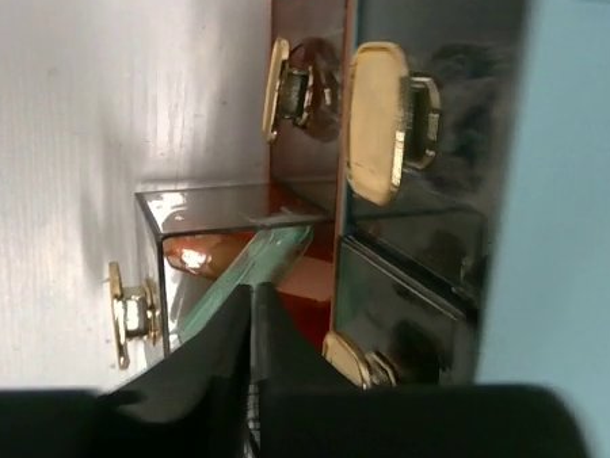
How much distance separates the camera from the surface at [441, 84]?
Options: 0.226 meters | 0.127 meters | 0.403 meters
0.127 meters
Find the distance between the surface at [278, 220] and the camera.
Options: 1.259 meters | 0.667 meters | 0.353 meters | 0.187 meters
0.187 meters
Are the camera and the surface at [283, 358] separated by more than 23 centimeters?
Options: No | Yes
No
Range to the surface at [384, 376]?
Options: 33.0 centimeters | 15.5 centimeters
15.5 centimeters
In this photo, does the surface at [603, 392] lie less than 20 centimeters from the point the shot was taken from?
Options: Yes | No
Yes
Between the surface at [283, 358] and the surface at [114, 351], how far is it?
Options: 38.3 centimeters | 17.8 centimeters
17.8 centimeters
